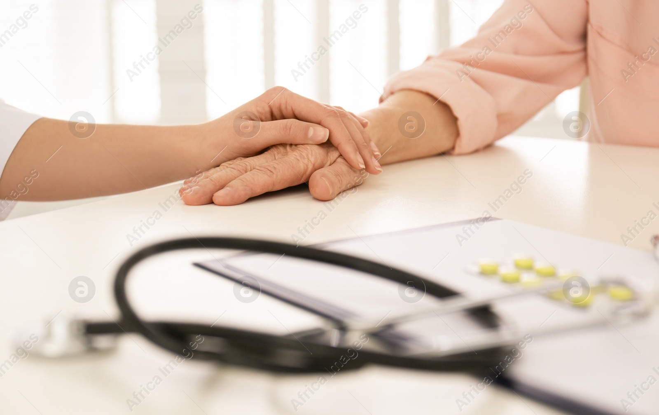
distance from the black stethoscope at (286, 345) to pixel (78, 338) is roughly 6.2 inches
The Euclidean distance from pixel (69, 336) to pixel (544, 311) measures 14.3 inches.
The photo places pixel (69, 336) at a depth of 20.8 inches.
Seen from the camera, pixel (3, 321) lies at a depth of 22.3 inches.
The camera is separated from the black stethoscope at (286, 345) by 19.7 inches.
The depth at pixel (544, 311) is 22.3 inches.
